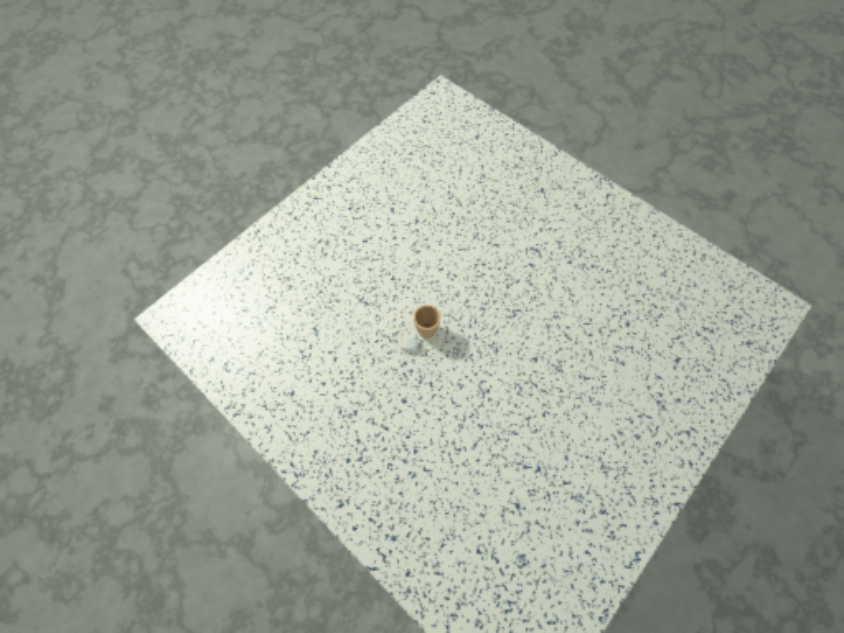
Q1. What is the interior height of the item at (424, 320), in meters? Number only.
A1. 0.067

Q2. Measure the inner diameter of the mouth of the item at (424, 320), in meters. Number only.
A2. 0.047

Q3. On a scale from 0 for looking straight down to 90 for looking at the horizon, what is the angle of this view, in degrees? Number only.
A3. 24

